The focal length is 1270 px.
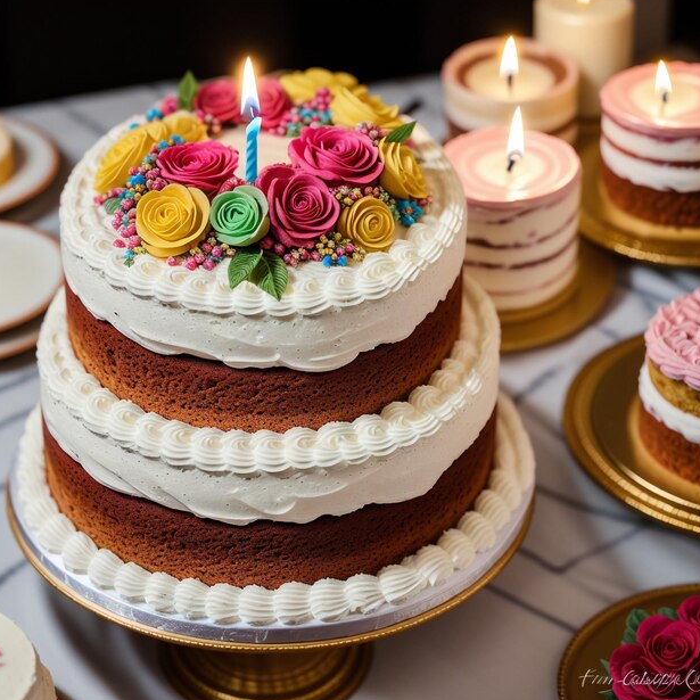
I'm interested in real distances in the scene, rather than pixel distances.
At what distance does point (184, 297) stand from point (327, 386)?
0.22m

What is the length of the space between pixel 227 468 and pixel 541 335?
3.26ft

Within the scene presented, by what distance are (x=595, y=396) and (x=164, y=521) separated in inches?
36.1

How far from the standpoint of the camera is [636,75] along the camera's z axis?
2.64 metres

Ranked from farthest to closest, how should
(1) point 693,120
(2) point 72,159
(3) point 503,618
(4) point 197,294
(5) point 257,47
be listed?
(5) point 257,47
(2) point 72,159
(1) point 693,120
(3) point 503,618
(4) point 197,294

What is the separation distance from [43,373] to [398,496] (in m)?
0.54

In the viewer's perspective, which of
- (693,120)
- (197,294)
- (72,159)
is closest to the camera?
(197,294)

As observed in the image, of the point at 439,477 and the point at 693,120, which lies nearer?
the point at 439,477

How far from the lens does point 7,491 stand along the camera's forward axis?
2.00m

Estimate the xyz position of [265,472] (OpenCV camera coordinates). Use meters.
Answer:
(-0.11, 0.16, 1.65)

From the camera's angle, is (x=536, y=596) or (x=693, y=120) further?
(x=693, y=120)

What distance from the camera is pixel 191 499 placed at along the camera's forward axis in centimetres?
169

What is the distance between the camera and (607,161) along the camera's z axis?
2.64 meters

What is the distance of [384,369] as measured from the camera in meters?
1.71

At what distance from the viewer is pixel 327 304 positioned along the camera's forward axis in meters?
1.59

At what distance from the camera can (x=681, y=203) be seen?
2568 mm

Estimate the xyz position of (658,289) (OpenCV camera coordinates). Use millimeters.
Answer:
(635, -124, 2621)

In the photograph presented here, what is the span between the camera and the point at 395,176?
1.74m

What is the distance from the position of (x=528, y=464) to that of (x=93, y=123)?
1.61 meters

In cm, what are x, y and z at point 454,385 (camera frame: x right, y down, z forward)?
(15, 5, 179)

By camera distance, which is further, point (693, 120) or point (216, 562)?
point (693, 120)

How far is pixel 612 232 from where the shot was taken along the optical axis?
2.62m

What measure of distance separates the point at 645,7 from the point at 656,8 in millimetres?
28
